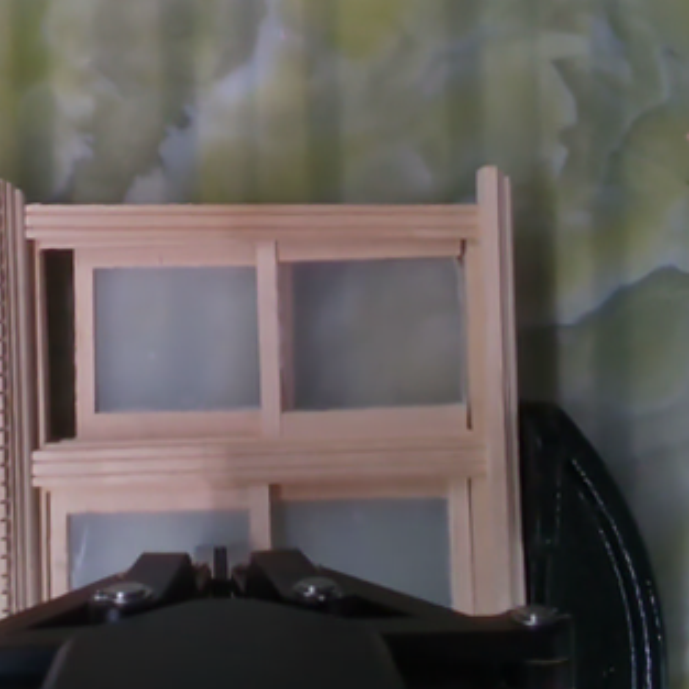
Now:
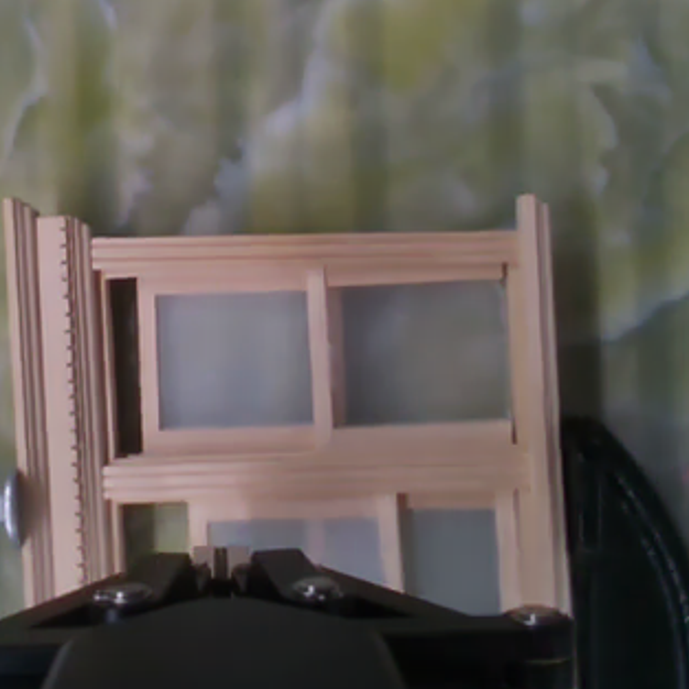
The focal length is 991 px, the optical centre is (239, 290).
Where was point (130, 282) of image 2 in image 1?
[67, 254]
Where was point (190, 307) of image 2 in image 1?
[131, 281]
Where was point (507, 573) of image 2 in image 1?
[459, 566]
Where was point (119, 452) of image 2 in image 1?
[51, 436]
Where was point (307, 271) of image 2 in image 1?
[256, 245]
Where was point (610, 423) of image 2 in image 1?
[567, 409]
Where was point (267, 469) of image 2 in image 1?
[210, 455]
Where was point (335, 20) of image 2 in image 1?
out of view
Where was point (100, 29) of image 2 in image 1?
out of view
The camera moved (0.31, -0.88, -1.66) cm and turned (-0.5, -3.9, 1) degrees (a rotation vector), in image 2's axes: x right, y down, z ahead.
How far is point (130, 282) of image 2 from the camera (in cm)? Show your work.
In image 1: (67, 254)
Lens distortion: small
Corrected for the turn = (67, 254) rotated by (0.5, 3.9, -1) degrees = (135, 248)
Disparity in y = 248 − 282 = -34 px
Pixels from centre = 248 − 290 = -42 px
Depth = (focal length × move down − pixels from centre × move ahead) ÷ disparity = (991 × (-0.88) − (-42) × (-1.66)) ÷ (-34) = (-872.08 − 69.72) ÷ (-34) = -941.8 ÷ (-34) = 27.7 cm
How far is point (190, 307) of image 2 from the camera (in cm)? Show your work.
In image 1: (131, 281)
Lens distortion: small
Corrected for the turn = (131, 281) rotated by (0.5, 3.9, -1) degrees = (199, 274)
Disparity in y = 274 − 307 = -33 px
Pixels from centre = 274 − 290 = -16 px
Depth = (focal length × move down − pixels from centre × move ahead) ÷ disparity = (991 × (-0.88) − (-16) × (-1.66)) ÷ (-33) = (-872.08 − 26.56) ÷ (-33) = -898.64 ÷ (-33) = 27.2 cm
